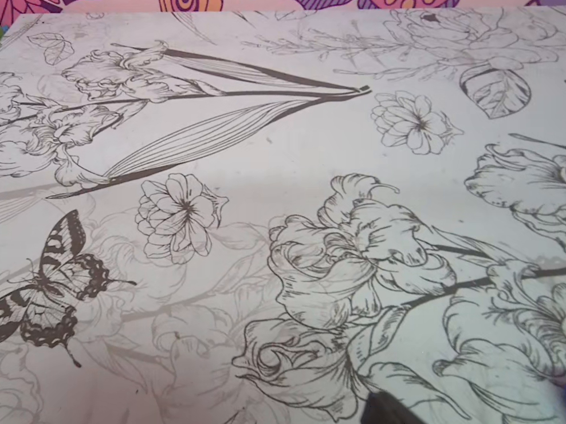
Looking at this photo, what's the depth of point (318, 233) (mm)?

230 millimeters

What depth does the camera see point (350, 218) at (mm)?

240 millimeters

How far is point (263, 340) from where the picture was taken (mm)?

186 millimeters

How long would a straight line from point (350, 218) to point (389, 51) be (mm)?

186 millimeters

